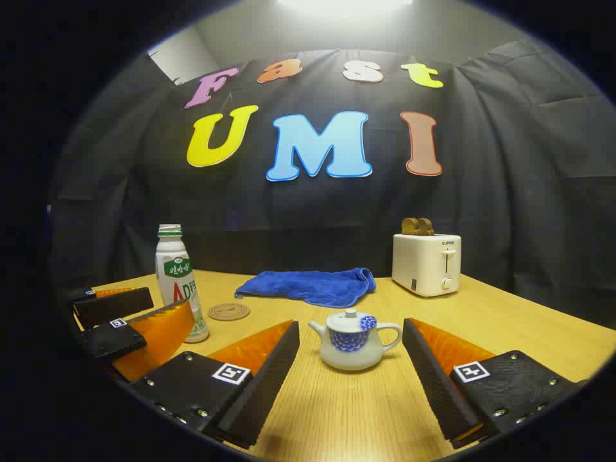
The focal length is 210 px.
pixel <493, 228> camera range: 52 cm
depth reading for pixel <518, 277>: 40 cm
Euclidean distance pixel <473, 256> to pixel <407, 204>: 36 cm
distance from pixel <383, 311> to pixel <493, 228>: 58 cm
